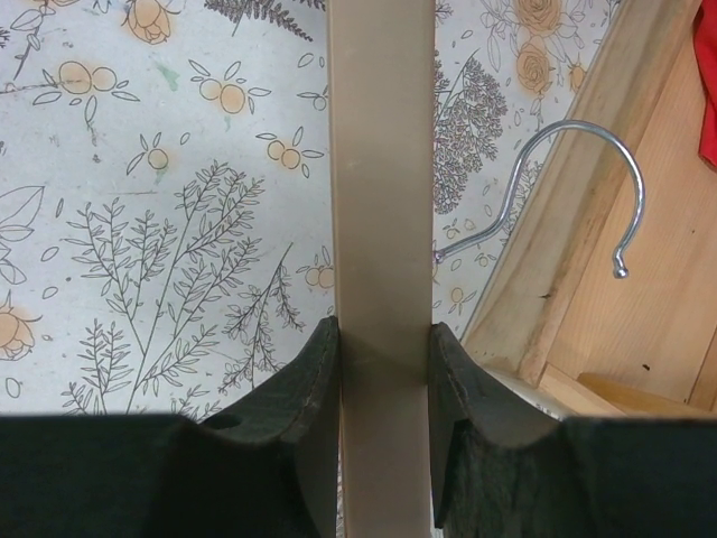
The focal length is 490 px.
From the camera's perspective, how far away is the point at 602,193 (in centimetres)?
24.9

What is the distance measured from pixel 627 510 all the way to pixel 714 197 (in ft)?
1.41

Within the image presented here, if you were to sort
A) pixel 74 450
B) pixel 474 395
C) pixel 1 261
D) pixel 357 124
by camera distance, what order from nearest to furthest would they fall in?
pixel 74 450, pixel 474 395, pixel 357 124, pixel 1 261

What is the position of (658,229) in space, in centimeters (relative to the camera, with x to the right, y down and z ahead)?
(21.8, -2.9, 33.9)

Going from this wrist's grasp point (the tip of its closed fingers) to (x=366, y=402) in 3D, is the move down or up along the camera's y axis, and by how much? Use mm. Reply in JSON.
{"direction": "down", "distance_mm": 19}

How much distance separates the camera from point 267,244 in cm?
23.5

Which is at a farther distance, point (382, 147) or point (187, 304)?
point (187, 304)

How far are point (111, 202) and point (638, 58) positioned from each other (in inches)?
11.39

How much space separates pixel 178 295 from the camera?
221mm

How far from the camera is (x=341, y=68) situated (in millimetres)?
121

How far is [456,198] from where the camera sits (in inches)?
10.83

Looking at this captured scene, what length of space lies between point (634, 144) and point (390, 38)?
0.20 meters

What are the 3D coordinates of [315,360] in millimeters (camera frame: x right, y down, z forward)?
(-9, 20, 108)

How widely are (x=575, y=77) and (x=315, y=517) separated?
31.8 cm

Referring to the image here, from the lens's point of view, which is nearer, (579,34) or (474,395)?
(474,395)

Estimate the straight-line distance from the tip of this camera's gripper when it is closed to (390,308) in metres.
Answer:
0.02

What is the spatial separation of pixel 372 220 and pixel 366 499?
82 mm

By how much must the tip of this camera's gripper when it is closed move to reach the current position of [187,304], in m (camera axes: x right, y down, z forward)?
(-0.085, -0.003, 0.074)

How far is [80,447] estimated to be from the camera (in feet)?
0.11

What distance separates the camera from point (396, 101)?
0.406 feet

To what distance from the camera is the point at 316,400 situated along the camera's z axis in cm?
8.6

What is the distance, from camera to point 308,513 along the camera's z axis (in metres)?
0.07

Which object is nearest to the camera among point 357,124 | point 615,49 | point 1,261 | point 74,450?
point 74,450

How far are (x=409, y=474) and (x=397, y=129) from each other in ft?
0.32

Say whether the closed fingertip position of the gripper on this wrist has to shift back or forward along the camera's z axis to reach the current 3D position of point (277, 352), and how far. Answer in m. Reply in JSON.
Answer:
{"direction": "forward", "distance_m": 0.091}

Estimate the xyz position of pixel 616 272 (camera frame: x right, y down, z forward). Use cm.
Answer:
(17.5, 0.3, 31.7)

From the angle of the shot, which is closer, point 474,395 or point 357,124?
point 474,395
